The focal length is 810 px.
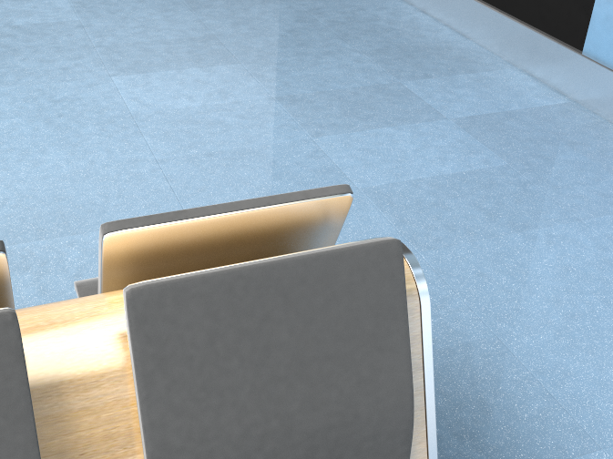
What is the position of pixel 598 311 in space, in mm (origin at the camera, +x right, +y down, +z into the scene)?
(976, 271, 2782)

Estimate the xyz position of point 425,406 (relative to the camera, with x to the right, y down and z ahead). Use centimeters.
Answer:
(23, 34, 159)

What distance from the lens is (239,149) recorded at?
11.9 feet

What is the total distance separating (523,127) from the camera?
13.1ft

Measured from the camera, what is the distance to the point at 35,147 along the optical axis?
3.52 meters

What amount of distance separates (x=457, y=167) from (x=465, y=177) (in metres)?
0.09

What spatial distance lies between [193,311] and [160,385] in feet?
0.42

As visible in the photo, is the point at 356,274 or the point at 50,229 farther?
the point at 50,229

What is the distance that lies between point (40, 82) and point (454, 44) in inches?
97.1

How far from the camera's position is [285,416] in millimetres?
1390

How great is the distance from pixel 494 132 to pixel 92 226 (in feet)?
6.52

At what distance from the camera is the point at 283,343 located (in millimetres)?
1367

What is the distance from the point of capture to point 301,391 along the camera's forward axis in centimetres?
139

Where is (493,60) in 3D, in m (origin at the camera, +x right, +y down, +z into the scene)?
(1.09, -0.99, 4.76)

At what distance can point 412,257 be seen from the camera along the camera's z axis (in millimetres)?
1569

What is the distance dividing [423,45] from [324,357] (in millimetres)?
3807

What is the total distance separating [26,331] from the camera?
4.30 feet

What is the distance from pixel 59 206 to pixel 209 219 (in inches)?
72.2

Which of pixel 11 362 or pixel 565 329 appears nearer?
pixel 11 362

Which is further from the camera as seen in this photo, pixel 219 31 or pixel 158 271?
pixel 219 31

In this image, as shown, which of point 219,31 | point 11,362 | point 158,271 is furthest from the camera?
point 219,31

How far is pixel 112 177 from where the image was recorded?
3334 mm

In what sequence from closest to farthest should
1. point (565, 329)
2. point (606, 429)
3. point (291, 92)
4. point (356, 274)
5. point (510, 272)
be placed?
1. point (356, 274)
2. point (606, 429)
3. point (565, 329)
4. point (510, 272)
5. point (291, 92)
